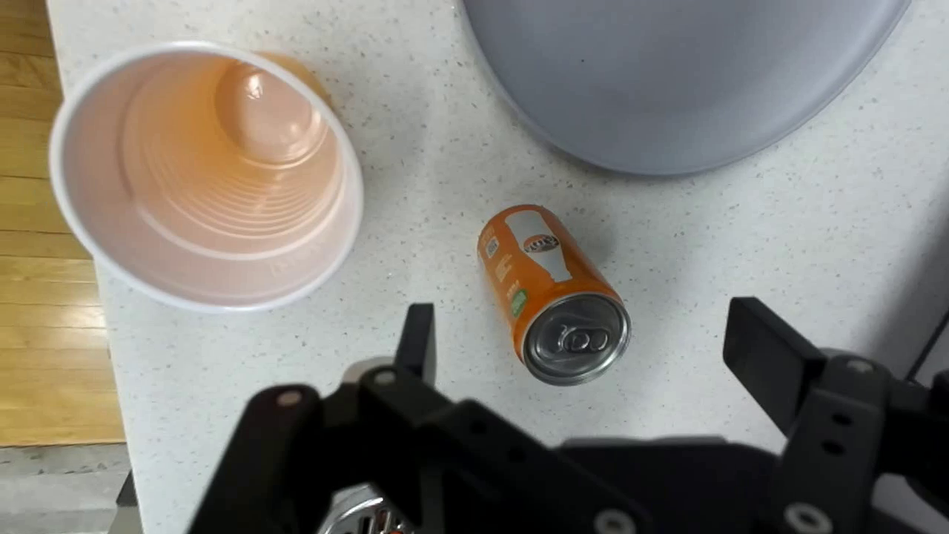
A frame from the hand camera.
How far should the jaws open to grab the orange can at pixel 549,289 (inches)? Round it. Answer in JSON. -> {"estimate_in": 2}
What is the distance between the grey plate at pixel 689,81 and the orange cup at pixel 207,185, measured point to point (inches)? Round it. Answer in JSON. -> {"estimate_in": 10}
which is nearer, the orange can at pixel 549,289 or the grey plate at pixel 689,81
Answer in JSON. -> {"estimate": "orange can"}
